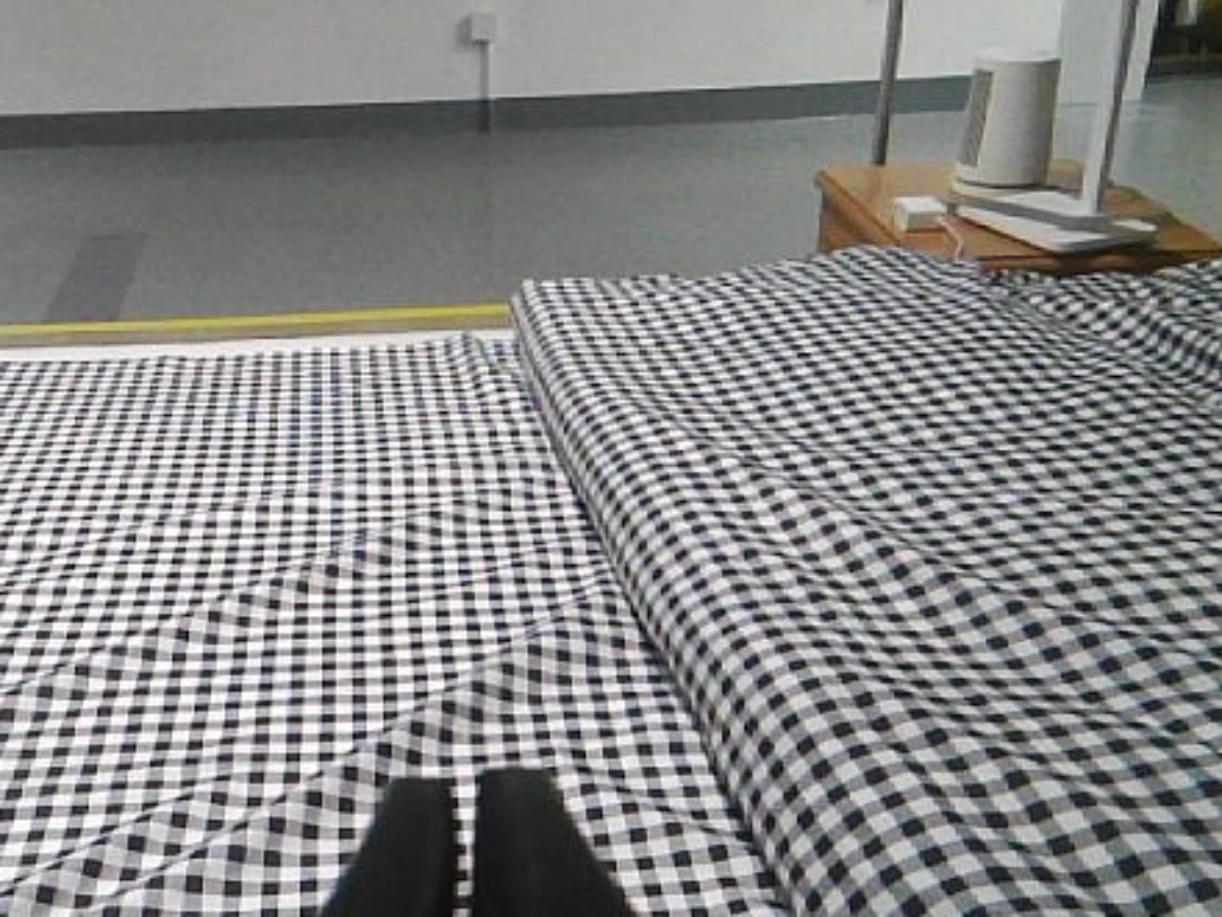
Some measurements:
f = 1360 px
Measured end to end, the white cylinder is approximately 0.18 m.
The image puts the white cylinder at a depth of 1.91 m.
